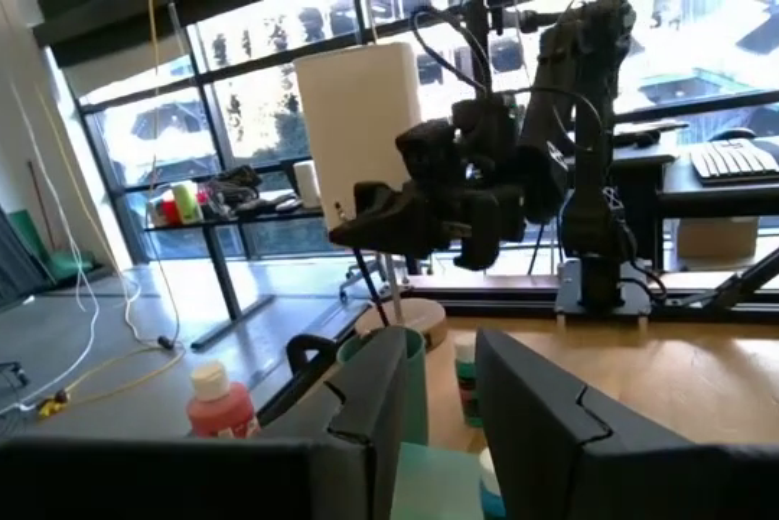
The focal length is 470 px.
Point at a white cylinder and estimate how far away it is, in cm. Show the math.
Pixel: (302, 179)
Endpoints: (303, 163), (310, 207)
Size in the image = sqrt((310 - 303)^2 + (207 - 163)^2) = 45 px
Real size ≈ 21.2 cm
Distance from the camera = focal length * real size / size in the image = 470 * 21.2 / 45 = 221.4 cm
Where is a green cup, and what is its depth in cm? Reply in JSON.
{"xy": [417, 387], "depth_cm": 44.0}
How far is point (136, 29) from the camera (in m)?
3.798
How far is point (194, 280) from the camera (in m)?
4.114
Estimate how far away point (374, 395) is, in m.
0.071
